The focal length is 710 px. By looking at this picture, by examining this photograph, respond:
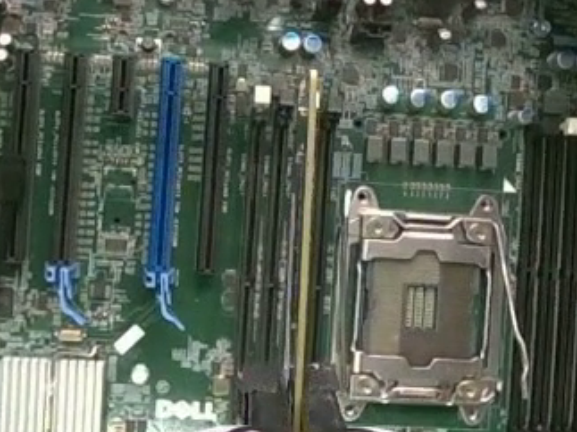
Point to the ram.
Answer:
(306, 259)

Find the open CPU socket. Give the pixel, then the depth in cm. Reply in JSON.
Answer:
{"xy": [420, 295], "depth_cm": 32.0}

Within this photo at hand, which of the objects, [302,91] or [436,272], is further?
[436,272]

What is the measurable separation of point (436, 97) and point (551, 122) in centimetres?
5.0

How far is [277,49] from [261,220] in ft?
0.250

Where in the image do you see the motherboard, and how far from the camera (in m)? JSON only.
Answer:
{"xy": [129, 259], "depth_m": 0.305}

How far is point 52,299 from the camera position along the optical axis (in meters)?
0.302

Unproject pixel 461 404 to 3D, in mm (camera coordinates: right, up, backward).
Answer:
(76, -83, -323)

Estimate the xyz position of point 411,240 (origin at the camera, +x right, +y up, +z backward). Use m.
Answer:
(0.054, -0.010, -0.316)

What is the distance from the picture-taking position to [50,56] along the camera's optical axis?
29.6 cm

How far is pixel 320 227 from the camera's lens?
31.4cm

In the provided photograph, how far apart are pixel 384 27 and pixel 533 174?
0.312 feet

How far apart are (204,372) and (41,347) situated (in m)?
0.071

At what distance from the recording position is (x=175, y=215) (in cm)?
30.6

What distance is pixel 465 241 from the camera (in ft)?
1.053

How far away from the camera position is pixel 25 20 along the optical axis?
0.294 m

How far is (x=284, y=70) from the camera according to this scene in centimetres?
30.9

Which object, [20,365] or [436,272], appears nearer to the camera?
[20,365]

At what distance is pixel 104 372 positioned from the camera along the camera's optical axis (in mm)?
303
